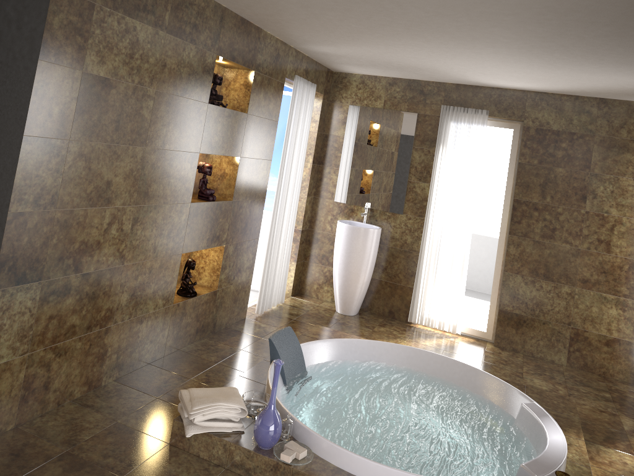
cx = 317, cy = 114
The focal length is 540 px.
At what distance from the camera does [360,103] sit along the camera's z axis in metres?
5.92

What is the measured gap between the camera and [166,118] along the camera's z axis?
3416mm

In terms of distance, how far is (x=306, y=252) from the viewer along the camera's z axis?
5935mm

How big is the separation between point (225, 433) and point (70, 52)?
2.03 metres

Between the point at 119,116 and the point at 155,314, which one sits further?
the point at 155,314

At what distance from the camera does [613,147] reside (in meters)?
4.98

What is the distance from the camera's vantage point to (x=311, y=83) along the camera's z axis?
5.42 meters

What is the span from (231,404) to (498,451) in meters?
1.53

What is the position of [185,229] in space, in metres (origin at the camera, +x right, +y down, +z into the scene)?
(-0.93, 0.81, 3.76)

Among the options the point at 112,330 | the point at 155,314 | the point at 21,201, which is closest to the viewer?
the point at 21,201

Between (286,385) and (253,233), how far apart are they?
1.56m

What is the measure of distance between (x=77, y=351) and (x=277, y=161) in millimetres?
3183

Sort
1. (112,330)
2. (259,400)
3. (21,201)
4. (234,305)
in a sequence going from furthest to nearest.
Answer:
(234,305)
(112,330)
(259,400)
(21,201)

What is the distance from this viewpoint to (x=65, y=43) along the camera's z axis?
8.63 ft

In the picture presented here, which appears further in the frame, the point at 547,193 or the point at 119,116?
the point at 547,193

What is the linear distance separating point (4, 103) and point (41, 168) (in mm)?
351

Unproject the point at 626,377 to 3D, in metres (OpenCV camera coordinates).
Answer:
(2.73, 2.31, 4.72)

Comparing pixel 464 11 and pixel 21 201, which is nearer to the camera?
pixel 21 201

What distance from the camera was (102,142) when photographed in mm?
2933

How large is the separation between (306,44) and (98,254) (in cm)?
254

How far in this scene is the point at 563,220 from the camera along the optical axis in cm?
505

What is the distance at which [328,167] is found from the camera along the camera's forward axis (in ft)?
19.6

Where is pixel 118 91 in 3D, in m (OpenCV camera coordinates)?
(-1.11, -0.13, 3.00)
